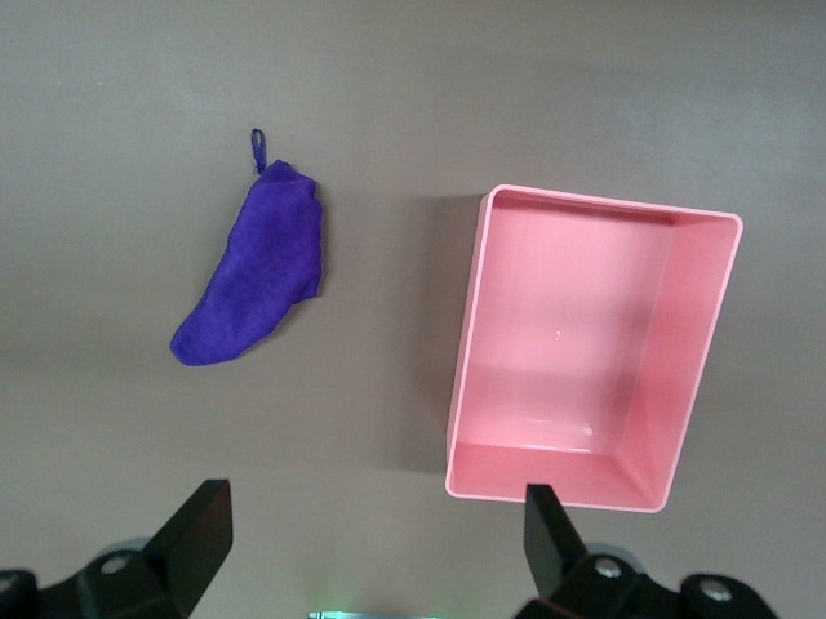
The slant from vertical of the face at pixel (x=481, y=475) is 2 degrees.
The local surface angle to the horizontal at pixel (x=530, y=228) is 0 degrees.
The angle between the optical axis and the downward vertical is 15 degrees.
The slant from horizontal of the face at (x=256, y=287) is 18 degrees.
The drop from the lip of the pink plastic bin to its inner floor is 3.9 inches.
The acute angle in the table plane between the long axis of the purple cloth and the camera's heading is 39 degrees.
